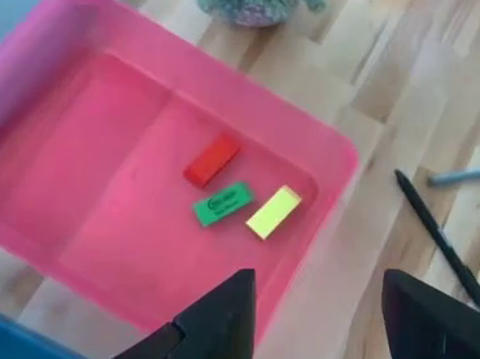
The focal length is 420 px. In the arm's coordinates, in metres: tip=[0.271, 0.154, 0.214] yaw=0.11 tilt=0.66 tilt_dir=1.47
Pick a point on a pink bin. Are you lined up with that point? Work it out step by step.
Pink bin: pixel (47, 156)
Going straight down, the gripper lands at: (256, 328)
Gap right in the picture ≈ -0.170 m
Gap up in the picture ≈ 0.133 m
Picture right, in the arm's axes = (cos(yaw), sin(yaw)) = (cos(0.11), sin(0.11)) = (0.994, 0.110)
Picture up, in the arm's axes = (-sin(yaw), cos(yaw)) = (-0.110, 0.994)
Move = gap right × picture right + gap up × picture up = -0.170 × (0.994, 0.110) + 0.133 × (-0.110, 0.994) = (-0.184, 0.114) m
Goal = tip + move = (0.271, 0.154) + (-0.184, 0.114) = (0.087, 0.268) m
Distance to move = √((-0.184)² + 0.114²) = 0.216 m
Lined up (within 0.02 m)? 0.216 ≥ 0.02, so no
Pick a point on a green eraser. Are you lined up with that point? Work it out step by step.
Green eraser: pixel (214, 208)
Going straight down, the gripper lands at: (256, 328)
Gap right in the picture ≈ -0.037 m
Gap up in the picture ≈ 0.094 m
Picture right, in the arm's axes = (cos(yaw), sin(yaw)) = (cos(0.11), sin(0.11)) = (0.994, 0.110)
Picture up, in the arm's axes = (-sin(yaw), cos(yaw)) = (-0.110, 0.994)
Move = gap right × picture right + gap up × picture up = -0.037 × (0.994, 0.110) + 0.094 × (-0.110, 0.994) = (-0.047, 0.089) m
Goal = tip + move = (0.271, 0.154) + (-0.047, 0.089) = (0.224, 0.243) m
Distance to move = √((-0.047)² + 0.089²) = 0.101 m
Lined up (within 0.02 m)? 0.101 ≥ 0.02, so no
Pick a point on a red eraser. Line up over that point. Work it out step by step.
Red eraser: pixel (212, 161)
Going straight down, the gripper lands at: (256, 328)
Gap right in the picture ≈ -0.041 m
Gap up in the picture ≈ 0.134 m
Picture right, in the arm's axes = (cos(yaw), sin(yaw)) = (cos(0.11), sin(0.11)) = (0.994, 0.110)
Picture up, in the arm's axes = (-sin(yaw), cos(yaw)) = (-0.110, 0.994)
Move = gap right × picture right + gap up × picture up = -0.041 × (0.994, 0.110) + 0.134 × (-0.110, 0.994) = (-0.055, 0.129) m
Goal = tip + move = (0.271, 0.154) + (-0.055, 0.129) = (0.216, 0.283) m
Distance to move = √((-0.055)² + 0.129²) = 0.140 m
Lined up already (within 0.02 m)? 0.140 ≥ 0.02, so no
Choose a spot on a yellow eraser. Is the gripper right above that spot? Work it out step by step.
Yellow eraser: pixel (283, 201)
Going straight down, the gripper lands at: (256, 328)
Gap right in the picture ≈ 0.019 m
Gap up in the picture ≈ 0.102 m
Picture right, in the arm's axes = (cos(yaw), sin(yaw)) = (cos(0.11), sin(0.11)) = (0.994, 0.110)
Picture up, in the arm's axes = (-sin(yaw), cos(yaw)) = (-0.110, 0.994)
Move = gap right × picture right + gap up × picture up = 0.019 × (0.994, 0.110) + 0.102 × (-0.110, 0.994) = (0.008, 0.103) m
Goal = tip + move = (0.271, 0.154) + (0.008, 0.103) = (0.279, 0.257) m
Distance to move = √(0.008² + 0.103²) = 0.103 m
Lined up (within 0.02 m)? 0.103 ≥ 0.02, so no
